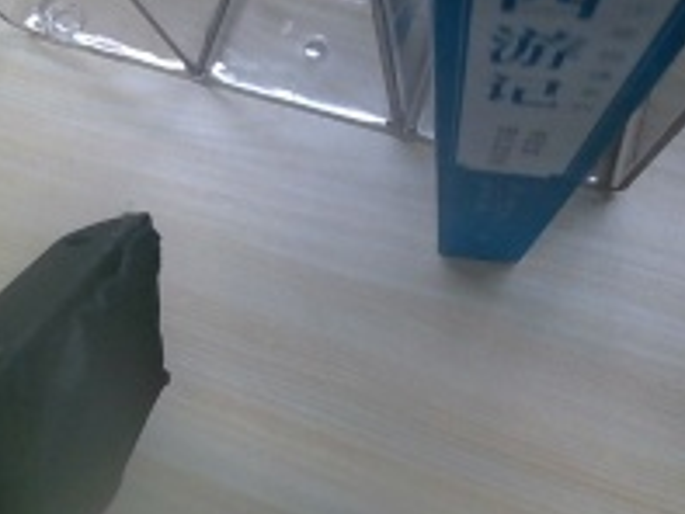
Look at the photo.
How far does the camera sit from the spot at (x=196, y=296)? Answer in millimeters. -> 271 millimeters.
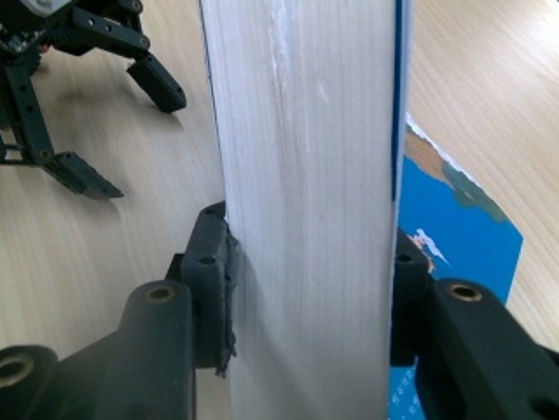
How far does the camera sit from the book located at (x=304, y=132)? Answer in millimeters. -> 75 millimeters.
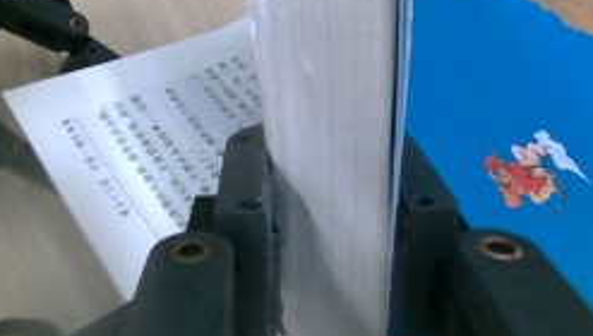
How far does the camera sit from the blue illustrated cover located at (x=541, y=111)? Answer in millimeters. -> 226 millimeters.
